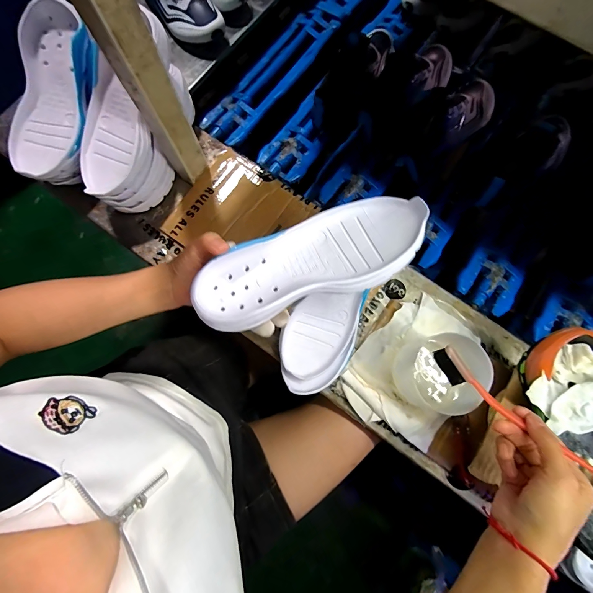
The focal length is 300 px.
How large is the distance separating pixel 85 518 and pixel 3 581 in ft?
0.14

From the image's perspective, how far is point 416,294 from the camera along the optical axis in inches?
18.31

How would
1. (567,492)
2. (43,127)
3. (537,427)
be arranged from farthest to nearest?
1. (43,127)
2. (537,427)
3. (567,492)

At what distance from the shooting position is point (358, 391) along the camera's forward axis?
0.41m

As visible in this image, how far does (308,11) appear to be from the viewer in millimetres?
640

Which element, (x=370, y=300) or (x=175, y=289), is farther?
(x=370, y=300)

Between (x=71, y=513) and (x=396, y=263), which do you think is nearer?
(x=71, y=513)

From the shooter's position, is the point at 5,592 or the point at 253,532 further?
the point at 253,532

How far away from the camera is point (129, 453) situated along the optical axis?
227mm

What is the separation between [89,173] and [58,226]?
3.764ft

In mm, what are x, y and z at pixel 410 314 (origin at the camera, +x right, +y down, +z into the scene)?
(170, 27, 447)

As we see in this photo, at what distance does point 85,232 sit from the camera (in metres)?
1.28

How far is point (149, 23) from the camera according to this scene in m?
0.38

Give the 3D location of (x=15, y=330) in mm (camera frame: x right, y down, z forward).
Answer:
(-290, 35, 311)

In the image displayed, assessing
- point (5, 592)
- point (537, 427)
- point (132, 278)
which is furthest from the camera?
point (132, 278)

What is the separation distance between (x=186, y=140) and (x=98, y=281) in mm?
230

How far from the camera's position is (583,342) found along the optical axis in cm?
34.7

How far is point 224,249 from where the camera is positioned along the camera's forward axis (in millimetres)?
287

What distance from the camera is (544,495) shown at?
25.0cm

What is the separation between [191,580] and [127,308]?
26.0cm

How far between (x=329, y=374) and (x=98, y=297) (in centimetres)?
29.4

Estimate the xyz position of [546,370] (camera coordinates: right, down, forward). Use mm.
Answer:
(279, 82, 336)

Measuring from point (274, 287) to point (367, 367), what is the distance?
0.21m
